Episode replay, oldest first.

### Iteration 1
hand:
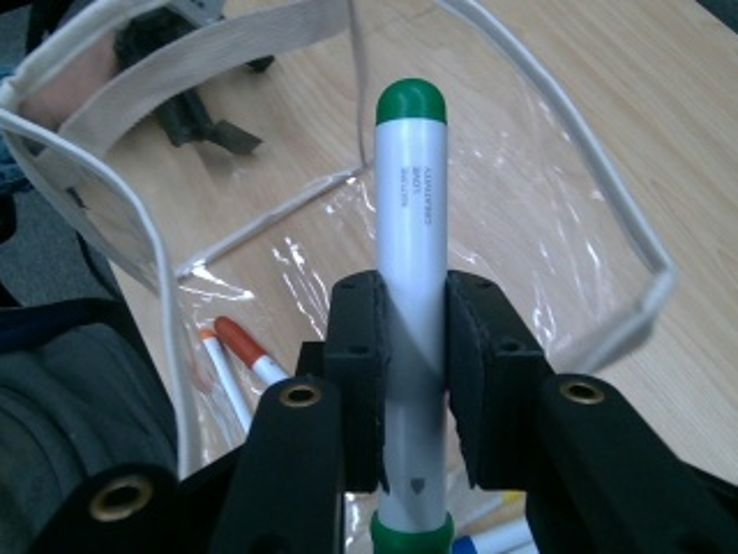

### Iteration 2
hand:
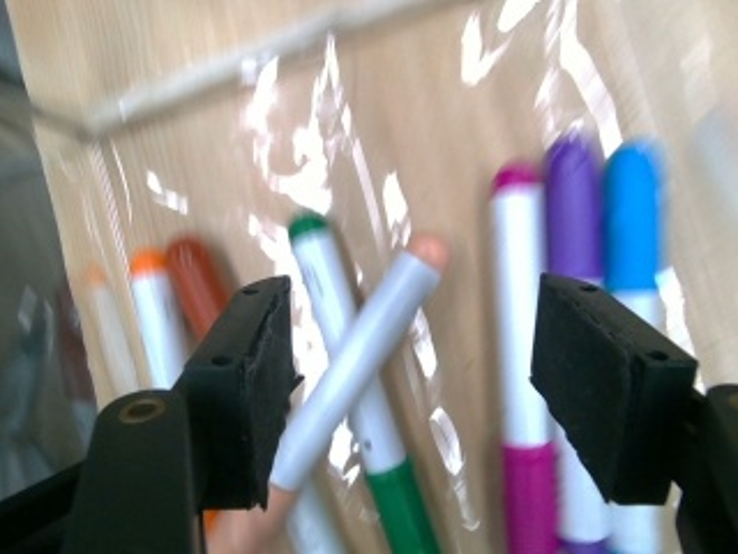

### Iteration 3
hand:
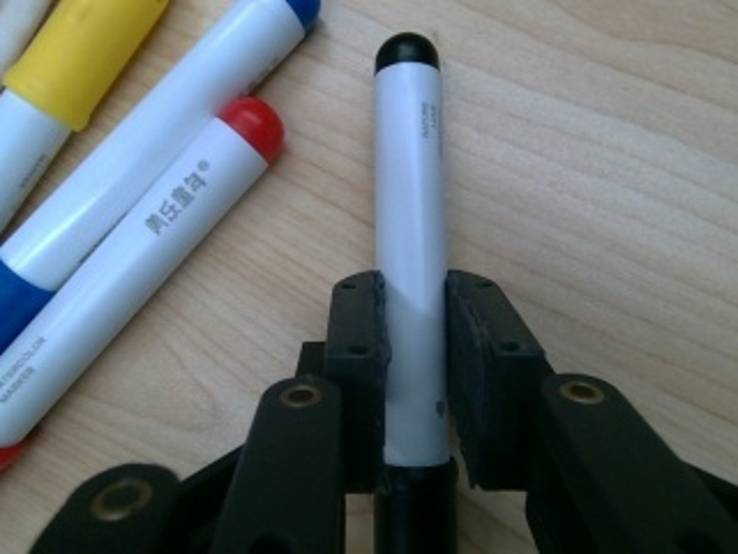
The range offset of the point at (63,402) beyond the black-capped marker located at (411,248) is 0.027 m.
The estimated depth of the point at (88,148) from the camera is 0.118 m.
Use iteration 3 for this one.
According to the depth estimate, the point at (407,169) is 0.088 m from the camera.
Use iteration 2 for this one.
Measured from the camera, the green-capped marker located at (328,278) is 0.169 m away.
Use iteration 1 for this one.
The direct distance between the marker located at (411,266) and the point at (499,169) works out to 0.346 m.
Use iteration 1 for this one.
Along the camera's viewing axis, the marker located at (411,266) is 0.106 m out.
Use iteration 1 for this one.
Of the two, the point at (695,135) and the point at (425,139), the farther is the point at (695,135).
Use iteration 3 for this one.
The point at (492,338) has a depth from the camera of 0.071 m.
